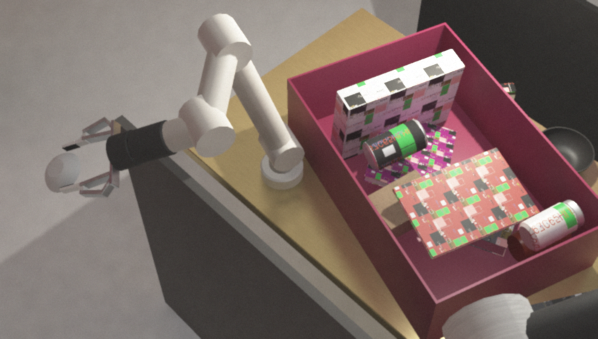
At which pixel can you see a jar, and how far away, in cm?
(551, 225), 152.8 cm

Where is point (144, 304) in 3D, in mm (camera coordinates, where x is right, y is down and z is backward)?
(-442, 385, -2310)

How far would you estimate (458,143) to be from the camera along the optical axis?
1.84 m

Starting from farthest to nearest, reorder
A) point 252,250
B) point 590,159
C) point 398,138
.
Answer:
1. point 590,159
2. point 398,138
3. point 252,250

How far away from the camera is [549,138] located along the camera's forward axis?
1.82 m

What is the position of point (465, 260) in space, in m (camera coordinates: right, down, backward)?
(0.339, 0.187, -1.647)

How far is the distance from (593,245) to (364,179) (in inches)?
18.33

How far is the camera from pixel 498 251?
164.7 centimetres

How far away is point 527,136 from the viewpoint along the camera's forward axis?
5.526 feet

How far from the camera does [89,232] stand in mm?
2459

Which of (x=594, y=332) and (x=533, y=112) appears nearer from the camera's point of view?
(x=594, y=332)

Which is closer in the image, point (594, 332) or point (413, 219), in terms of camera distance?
point (594, 332)

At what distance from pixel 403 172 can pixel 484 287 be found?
34.1 centimetres

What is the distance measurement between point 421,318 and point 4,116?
5.938 feet

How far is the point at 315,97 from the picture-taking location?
1812mm

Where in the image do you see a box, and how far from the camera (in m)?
(395,101), 1.700 m

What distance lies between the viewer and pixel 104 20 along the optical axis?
3.03m

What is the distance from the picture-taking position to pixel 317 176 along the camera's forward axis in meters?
1.78

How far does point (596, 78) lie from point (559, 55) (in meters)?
0.11
